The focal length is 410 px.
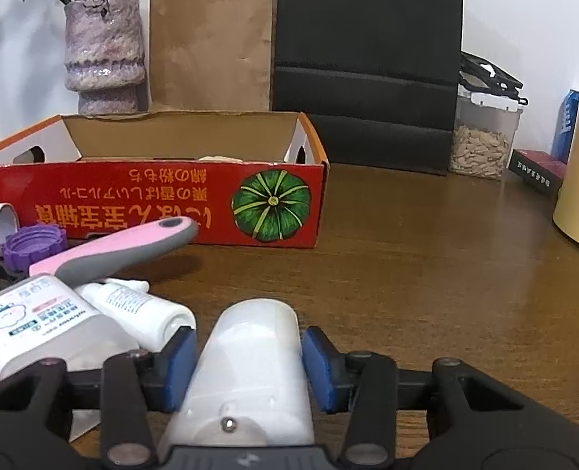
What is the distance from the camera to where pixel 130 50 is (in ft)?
1.776

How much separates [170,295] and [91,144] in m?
0.344

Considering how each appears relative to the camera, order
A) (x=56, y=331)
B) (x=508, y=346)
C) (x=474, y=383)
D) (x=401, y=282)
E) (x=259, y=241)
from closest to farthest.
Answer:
(x=474, y=383) → (x=56, y=331) → (x=508, y=346) → (x=401, y=282) → (x=259, y=241)

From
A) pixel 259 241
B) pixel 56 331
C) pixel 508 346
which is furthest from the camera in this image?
pixel 259 241

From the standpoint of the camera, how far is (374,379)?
0.085 meters

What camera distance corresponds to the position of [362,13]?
47.2 centimetres

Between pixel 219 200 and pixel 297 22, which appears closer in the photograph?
pixel 219 200

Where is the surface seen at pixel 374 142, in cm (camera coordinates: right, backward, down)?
(11.7, -53.8, -12.6)

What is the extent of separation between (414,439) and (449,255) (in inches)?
7.94

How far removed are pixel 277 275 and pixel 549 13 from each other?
661 mm

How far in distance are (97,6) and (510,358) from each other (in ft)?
2.087

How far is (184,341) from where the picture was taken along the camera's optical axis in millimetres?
115

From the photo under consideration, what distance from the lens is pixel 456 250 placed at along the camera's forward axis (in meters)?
0.342

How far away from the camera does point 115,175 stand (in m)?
0.283

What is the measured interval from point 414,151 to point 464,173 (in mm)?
91

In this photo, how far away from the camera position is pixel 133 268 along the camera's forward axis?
11.07 inches

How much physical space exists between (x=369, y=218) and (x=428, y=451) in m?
0.339

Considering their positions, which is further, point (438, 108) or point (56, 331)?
point (438, 108)

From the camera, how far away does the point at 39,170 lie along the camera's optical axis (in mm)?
275

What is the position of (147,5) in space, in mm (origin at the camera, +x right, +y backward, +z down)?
(-235, -585, -398)

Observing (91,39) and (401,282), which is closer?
(401,282)

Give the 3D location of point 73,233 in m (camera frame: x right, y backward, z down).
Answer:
(-0.180, -0.306, -0.002)

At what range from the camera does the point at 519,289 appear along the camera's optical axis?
29.1 cm
